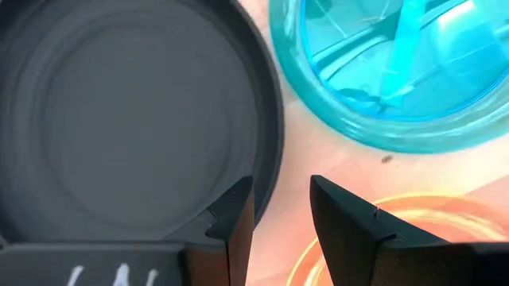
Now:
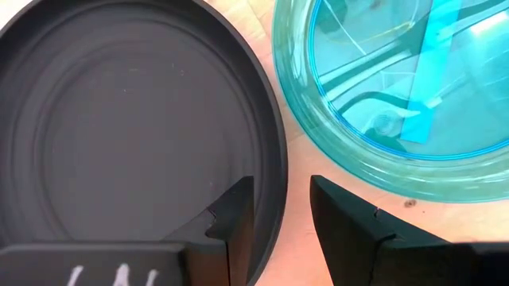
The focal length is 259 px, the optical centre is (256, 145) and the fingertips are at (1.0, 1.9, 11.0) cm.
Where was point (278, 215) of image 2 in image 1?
[273, 178]
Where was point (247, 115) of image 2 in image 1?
[246, 82]
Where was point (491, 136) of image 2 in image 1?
[454, 99]
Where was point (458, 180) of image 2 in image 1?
[427, 135]
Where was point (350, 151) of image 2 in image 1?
[337, 113]
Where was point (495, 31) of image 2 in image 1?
[460, 21]
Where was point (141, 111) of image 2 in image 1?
[144, 80]
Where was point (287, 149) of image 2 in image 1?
[284, 114]
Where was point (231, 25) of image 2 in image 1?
out of view
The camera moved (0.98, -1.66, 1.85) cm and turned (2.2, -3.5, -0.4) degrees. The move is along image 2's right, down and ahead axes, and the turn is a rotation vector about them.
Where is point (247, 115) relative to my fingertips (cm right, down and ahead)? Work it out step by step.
Match in image 1: (246, 82)
Lens distortion: small
Without the rotation = (246, 82) rotated by (-2.2, 3.5, 0.4) degrees = (262, 92)
Disparity in y = 92 − 115 = -23 px
Pixels from centre = 92 − 145 = -53 px
Depth = (focal length × move down − pixels from centre × move ahead) ÷ disparity = (259 × (-1.66) − (-53) × 1.85) ÷ (-23) = (-429.94 − (-98.05)) ÷ (-23) = -331.89 ÷ (-23) = 14.4 cm
Right of the camera = (x − centre x) × depth ÷ focal length = (247 − 256) × 14.4 ÷ 259 = -0.5 cm
Down from the camera = (y − centre y) × depth ÷ focal length = (115 − 145) × 14.4 ÷ 259 = -1.7 cm
Offset = (right, down, depth) − fingertips = (-0.5, -1.7, 14.4) − (1.0, 1.9, 11.0) = (-1.5, -3.6, 3.4) cm
If I closed now, would that point be between the fingertips? no
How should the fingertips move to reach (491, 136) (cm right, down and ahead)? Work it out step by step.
Match in image 1: (454, 99)
Lens distortion: small
Without the rotation = (454, 99) rotated by (-2.2, 3.5, 0.4) degrees = (479, 109)
Disparity in y = 109 − 136 = -27 px
Pixels from centre = 109 − 145 = -36 px
Depth = (focal length × move down − pixels from centre × move ahead) ÷ disparity = (259 × (-1.66) − (-36) × 1.85) ÷ (-27) = (-429.94 − (-66.6)) ÷ (-27) = -363.34 ÷ (-27) = 13.5 cm
Right of the camera = (x − centre x) × depth ÷ focal length = (491 − 256) × 13.5 ÷ 259 = 12.2 cm
Down from the camera = (y − centre y) × depth ÷ focal length = (136 − 145) × 13.5 ÷ 259 = -0.5 cm
Offset = (right, down, depth) − fingertips = (12.2, -0.5, 13.5) − (1.0, 1.9, 11.0) = (11.2, -2.4, 2.5) cm
If I closed now, would that point be between the fingertips? no
